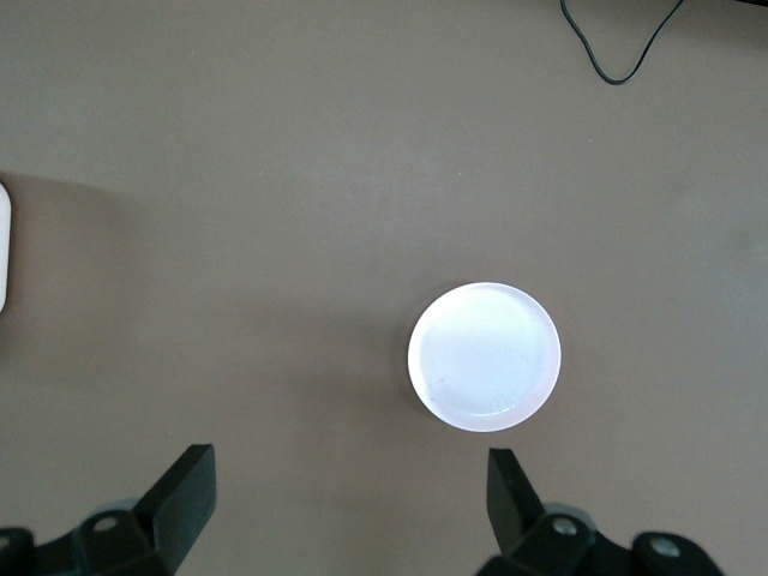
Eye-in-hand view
**Question:** Sideways adjustment for the white plate seen at (484, 357)?
**Answer:** About 136 millimetres right.

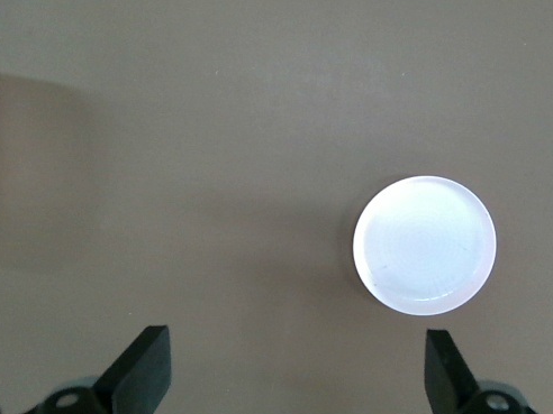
**Question:** Sideways adjustment for the white plate seen at (423, 244)?
**Answer:** About 137 millimetres right.

